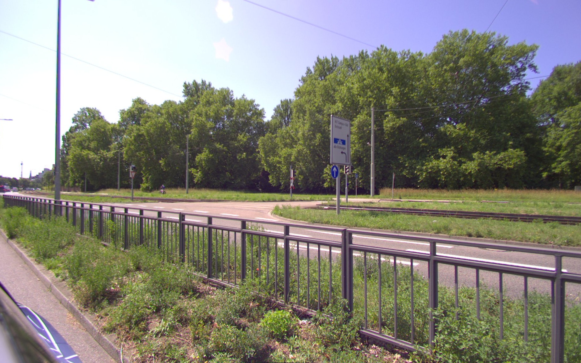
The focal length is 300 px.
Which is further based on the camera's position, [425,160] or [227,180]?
[227,180]

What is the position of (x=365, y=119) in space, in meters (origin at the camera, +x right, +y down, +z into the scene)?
(10.80, -8.03, 40.76)

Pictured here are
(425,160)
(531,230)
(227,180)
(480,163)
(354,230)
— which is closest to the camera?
(531,230)

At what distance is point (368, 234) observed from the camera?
1059 cm

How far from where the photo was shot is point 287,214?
15.0 m

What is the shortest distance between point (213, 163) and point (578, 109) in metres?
61.9

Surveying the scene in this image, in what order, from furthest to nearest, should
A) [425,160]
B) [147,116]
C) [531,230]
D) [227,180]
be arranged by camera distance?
[147,116] → [227,180] → [425,160] → [531,230]

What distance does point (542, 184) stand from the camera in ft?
123

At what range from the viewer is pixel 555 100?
6150cm

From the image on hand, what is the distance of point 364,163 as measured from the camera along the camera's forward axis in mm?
41400

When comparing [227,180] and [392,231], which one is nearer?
[392,231]

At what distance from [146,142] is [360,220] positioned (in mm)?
64985

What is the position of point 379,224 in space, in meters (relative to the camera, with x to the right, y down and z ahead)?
(3.49, 1.62, 11.30)

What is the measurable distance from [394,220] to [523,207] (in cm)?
1035

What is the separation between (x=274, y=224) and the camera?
12.9 m

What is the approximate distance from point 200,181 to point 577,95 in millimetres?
67931

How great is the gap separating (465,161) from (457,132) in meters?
3.75

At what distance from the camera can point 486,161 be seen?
1451 inches

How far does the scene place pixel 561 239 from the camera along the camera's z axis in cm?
793

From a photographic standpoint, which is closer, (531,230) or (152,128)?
(531,230)

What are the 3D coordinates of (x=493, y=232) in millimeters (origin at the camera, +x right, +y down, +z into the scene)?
(6166, 1493, 8964)

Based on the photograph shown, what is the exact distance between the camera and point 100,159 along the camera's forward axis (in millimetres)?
79592

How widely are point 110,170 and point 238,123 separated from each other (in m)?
38.0
